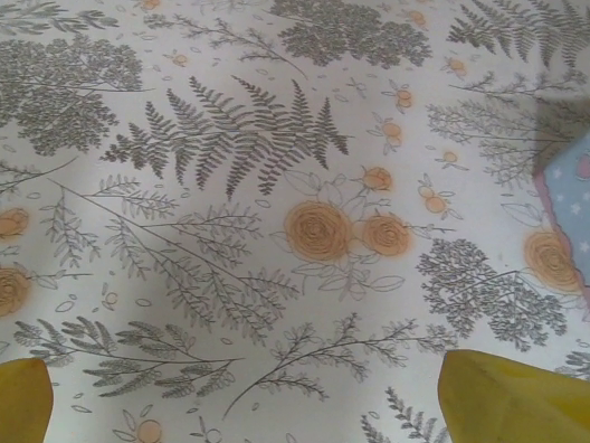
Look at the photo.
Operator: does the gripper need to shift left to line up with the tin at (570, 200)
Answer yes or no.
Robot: no
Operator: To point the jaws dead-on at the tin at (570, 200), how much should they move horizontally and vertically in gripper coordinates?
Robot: It's 20.5 centimetres to the right and 3.5 centimetres down in the gripper's frame.
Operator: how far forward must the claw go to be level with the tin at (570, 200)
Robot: Roughly 17.7 centimetres ahead of the tips.
